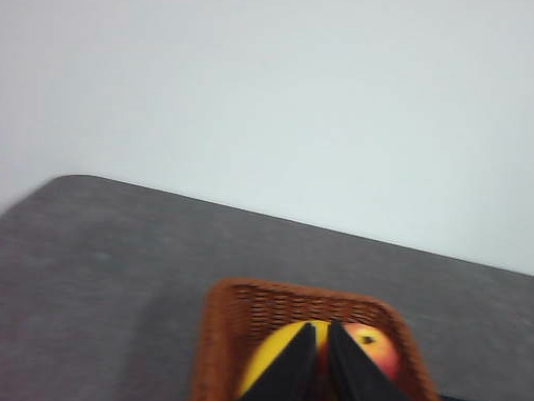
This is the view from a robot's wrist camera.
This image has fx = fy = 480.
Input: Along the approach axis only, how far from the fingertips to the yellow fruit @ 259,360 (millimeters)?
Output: The forward offset of the yellow fruit @ 259,360 from the gripper's fingertips along the approach axis is 223 mm.
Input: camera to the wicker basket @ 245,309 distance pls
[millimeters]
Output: From the viewpoint of this photo, the wicker basket is 468 mm away.
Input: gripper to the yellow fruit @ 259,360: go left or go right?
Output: Horizontally, the yellow fruit @ 259,360 is offset from the gripper to the left.
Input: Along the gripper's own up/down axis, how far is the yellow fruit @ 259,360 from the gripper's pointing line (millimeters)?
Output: The up/down move of the end effector in its own frame that lines it up with the yellow fruit @ 259,360 is 173 mm down.
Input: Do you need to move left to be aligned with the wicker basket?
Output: yes
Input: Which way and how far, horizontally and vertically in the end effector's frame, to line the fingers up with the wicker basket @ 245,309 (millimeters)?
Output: The alignment correction needed for the wicker basket @ 245,309 in the end effector's frame is 76 mm left and 174 mm down.
